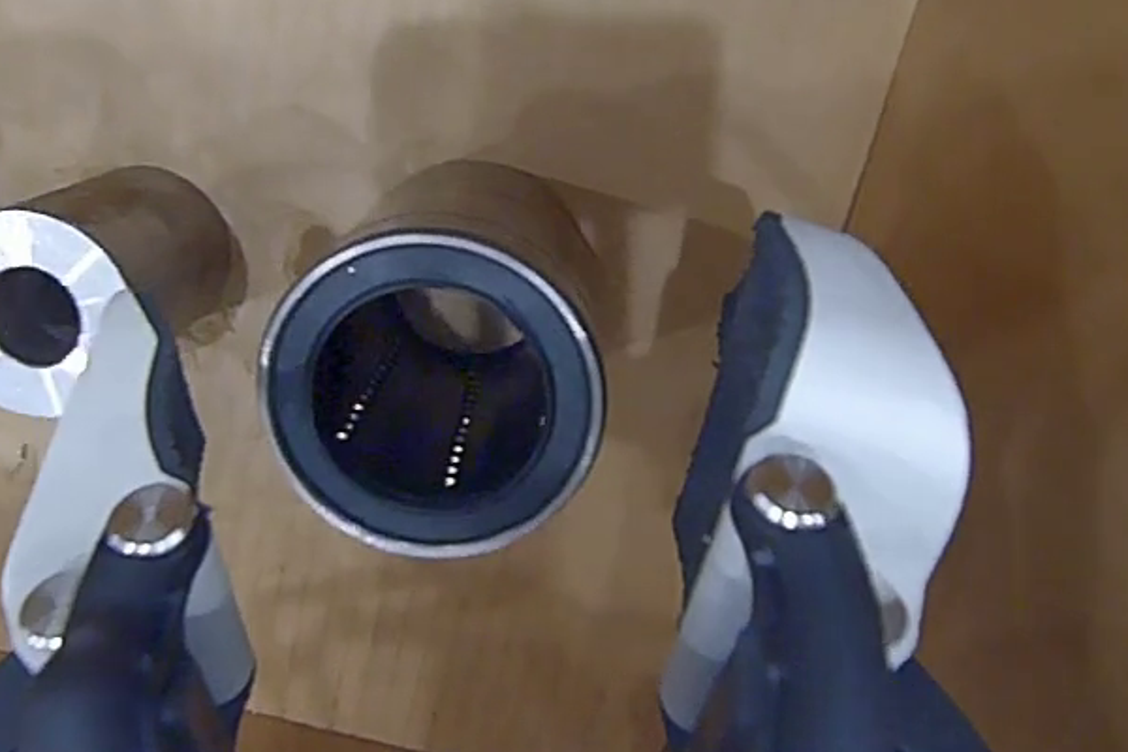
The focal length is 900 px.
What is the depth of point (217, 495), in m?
0.214
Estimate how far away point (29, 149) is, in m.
0.195
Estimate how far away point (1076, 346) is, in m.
0.107
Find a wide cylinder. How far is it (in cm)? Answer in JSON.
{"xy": [433, 367], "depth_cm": 17.5}
